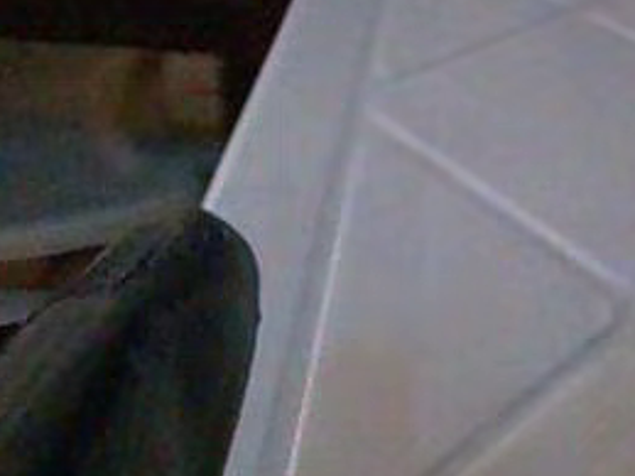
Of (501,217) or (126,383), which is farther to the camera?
(501,217)

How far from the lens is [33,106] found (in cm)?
103.9

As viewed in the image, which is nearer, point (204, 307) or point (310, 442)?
point (204, 307)

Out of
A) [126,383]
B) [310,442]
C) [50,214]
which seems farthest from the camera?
[50,214]

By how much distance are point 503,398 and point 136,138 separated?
2.949 feet

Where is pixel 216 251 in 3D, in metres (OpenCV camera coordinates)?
(-0.009, 0.001, 0.095)

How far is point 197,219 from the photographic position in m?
0.100

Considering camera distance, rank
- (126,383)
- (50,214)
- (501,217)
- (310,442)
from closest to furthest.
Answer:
(126,383)
(310,442)
(501,217)
(50,214)

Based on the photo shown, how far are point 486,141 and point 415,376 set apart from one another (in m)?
0.094

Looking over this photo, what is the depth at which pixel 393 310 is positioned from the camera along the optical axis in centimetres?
19.2

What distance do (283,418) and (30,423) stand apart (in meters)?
0.102

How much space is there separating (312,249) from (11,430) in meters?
0.145

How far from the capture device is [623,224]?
0.216 metres

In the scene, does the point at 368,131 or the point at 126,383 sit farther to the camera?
the point at 368,131

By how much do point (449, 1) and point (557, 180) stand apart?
12.6 cm

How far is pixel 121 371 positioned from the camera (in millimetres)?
75

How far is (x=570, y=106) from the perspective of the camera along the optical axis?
26.7 centimetres

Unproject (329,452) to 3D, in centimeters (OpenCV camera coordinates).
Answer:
(0.2, 3.4, 16.1)

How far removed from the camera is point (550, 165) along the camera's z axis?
0.785 feet

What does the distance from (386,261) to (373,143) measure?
0.175 ft

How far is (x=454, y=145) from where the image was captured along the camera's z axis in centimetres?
24.9

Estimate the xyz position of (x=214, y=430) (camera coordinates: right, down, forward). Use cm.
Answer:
(-0.9, 1.7, 9.1)

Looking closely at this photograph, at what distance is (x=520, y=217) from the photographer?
220mm
